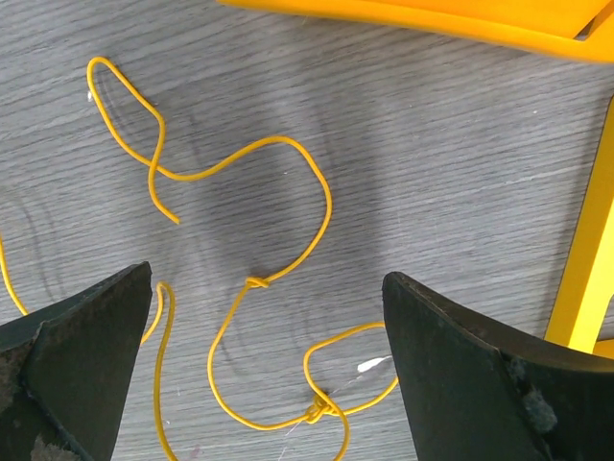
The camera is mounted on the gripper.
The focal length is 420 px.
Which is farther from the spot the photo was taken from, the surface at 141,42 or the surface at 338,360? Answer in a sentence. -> Comparing the surface at 141,42 with the surface at 338,360, the object at greater depth is the surface at 338,360.
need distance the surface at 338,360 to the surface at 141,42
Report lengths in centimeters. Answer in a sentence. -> As the crow flies, the surface at 338,360 to the surface at 141,42 is 15.5 centimeters.
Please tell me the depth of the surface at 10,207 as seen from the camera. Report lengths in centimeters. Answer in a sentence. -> In camera coordinates, the surface at 10,207 has a depth of 16.7 centimeters.
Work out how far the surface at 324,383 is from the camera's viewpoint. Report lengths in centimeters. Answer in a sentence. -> The photo places the surface at 324,383 at a depth of 19.5 centimeters.
